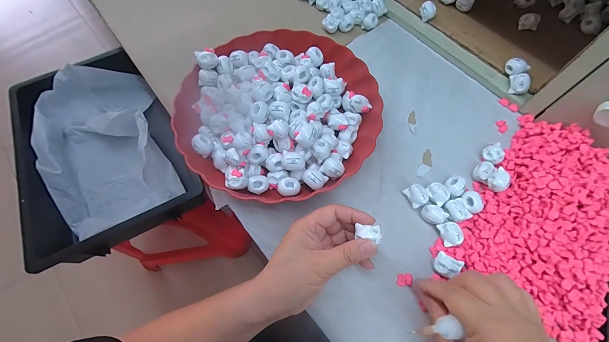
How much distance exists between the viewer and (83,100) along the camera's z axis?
0.638 m

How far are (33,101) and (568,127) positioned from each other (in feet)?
3.233

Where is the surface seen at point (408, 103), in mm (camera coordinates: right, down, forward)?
(146, -94, 385)

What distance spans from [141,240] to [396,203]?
1011mm

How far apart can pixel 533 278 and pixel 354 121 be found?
25.0 centimetres

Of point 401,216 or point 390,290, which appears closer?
point 390,290

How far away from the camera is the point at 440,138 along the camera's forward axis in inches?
14.32

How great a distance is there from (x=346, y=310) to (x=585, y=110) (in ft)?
1.162

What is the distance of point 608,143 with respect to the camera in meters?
0.315

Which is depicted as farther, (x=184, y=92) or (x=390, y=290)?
(x=184, y=92)

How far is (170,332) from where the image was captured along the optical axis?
0.252 m

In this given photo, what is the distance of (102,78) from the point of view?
68.9 centimetres

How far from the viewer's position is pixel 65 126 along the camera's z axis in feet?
2.158

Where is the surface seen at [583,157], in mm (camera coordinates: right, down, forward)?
(311, -15, 307)

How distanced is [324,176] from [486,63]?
30.6 centimetres

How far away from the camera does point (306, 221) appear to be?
265mm

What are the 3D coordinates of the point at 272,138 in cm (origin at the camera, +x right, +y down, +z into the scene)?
(-3.8, -3.8, 32.3)

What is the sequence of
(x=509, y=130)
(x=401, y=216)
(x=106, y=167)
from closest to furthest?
(x=401, y=216) → (x=509, y=130) → (x=106, y=167)

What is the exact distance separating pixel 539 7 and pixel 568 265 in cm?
39.9

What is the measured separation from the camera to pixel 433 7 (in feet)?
1.373

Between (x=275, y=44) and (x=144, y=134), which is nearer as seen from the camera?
(x=275, y=44)

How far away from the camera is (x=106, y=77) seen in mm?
699

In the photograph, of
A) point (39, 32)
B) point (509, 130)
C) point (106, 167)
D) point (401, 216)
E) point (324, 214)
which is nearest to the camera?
point (324, 214)
